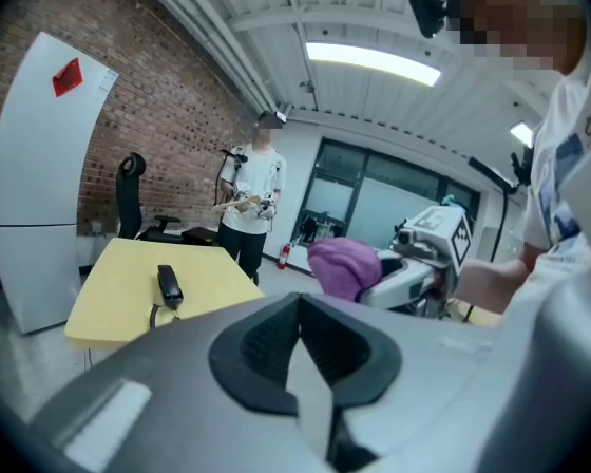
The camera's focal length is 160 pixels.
Query: Is the spot at pixel (x=171, y=284) more remote from the camera than point (x=397, y=146)? Yes or no?
Result: no
Query: Roughly how far is point (x=297, y=152) from the spot at pixel (x=171, y=284) in the actual scene?
Result: 276cm
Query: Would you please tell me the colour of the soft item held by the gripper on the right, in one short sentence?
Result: The soft item is purple.
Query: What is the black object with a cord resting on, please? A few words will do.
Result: On the yellow table
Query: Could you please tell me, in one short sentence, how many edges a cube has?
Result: A cube has twelve edges.
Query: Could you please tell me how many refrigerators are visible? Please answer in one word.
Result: One
